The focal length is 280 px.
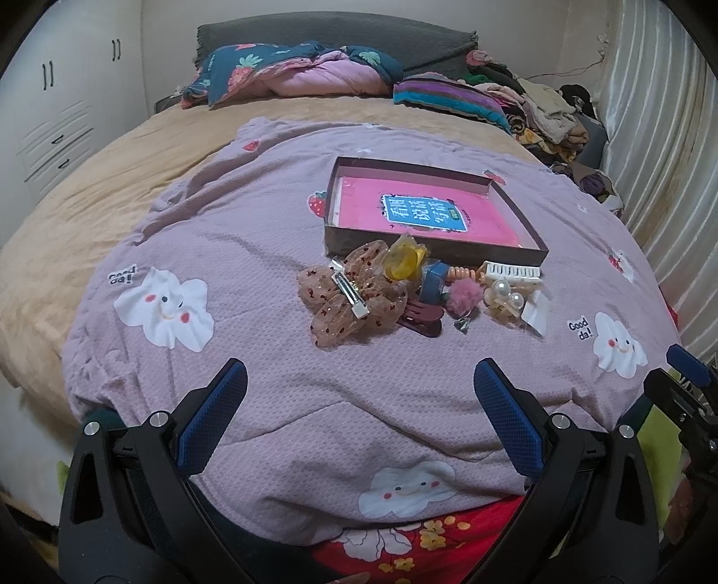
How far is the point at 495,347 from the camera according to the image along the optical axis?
25.3 cm

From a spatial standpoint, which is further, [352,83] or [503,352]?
[352,83]

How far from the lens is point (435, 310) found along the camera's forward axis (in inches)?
10.26

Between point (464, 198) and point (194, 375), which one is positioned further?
point (464, 198)

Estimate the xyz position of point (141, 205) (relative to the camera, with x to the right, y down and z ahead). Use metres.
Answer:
(-0.405, -0.151, 0.381)

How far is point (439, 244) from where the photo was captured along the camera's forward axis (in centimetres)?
30.6

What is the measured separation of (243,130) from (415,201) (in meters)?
0.543

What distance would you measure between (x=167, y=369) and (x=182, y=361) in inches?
0.77

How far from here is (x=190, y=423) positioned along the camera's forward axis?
0.064 meters

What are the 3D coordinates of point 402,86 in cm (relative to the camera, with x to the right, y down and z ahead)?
(21.0, -97.1, 107.3)

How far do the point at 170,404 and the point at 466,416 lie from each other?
0.860ft

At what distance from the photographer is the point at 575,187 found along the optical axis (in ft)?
2.153

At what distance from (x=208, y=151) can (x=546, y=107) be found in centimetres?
199.0

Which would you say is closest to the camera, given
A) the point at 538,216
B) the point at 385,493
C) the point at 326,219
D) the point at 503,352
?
the point at 385,493

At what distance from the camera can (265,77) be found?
95.7cm

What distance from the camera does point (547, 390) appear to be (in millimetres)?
220

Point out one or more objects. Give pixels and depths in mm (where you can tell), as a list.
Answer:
- metal clip [350, 292]: 238 mm
- pink pompom [462, 299]: 267 mm
- striped pillow [449, 97]: 1039 mm
- lilac quilt [251, 252]: 303 mm
- yellow ring [404, 261]
- blue clip [433, 283]: 269 mm

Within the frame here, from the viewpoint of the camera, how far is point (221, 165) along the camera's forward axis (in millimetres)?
424
